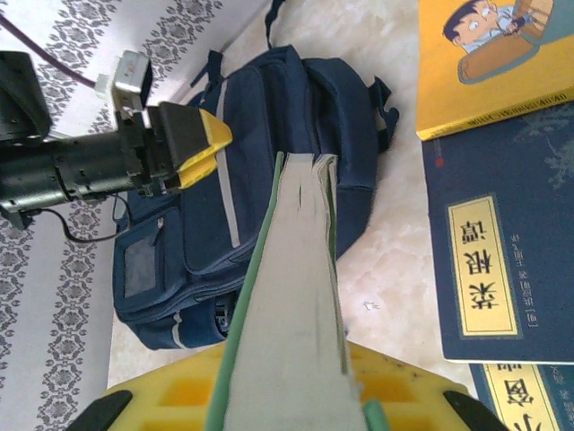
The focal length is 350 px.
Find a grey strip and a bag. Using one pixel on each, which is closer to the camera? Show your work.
Grey strip: pixel (221, 157), depth ~ 36.5 cm
Bag: pixel (182, 258), depth ~ 42.2 cm
Compare the depths: 36.5 < 42.2
Answer: grey strip
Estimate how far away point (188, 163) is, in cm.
31.7
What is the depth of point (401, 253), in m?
0.305
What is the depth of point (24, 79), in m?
0.270
